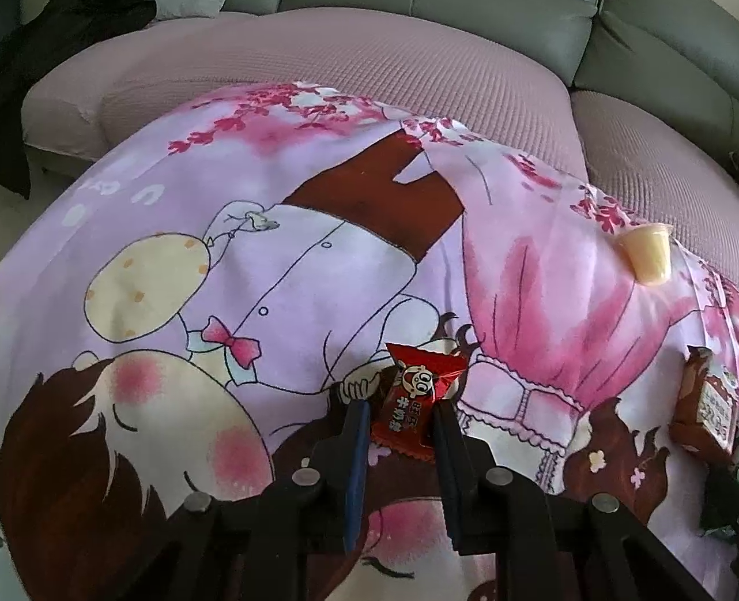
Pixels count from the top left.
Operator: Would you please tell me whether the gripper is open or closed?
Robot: The gripper is partly open, with a gap between its fingers.
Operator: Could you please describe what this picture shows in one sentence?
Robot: A two-fingered black gripper is positioned around a small red wrapped packet above a pink and lavender cloth printed with cartoon figures, with a small cream cup and a brown packet to the right and seating behind.
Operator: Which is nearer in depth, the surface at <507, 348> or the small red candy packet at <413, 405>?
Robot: small red candy packet at <413, 405>
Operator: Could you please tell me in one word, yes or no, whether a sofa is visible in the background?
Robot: Yes
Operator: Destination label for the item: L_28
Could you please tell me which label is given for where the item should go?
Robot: The item should go to L_28.
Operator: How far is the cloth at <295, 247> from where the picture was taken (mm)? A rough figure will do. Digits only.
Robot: 161
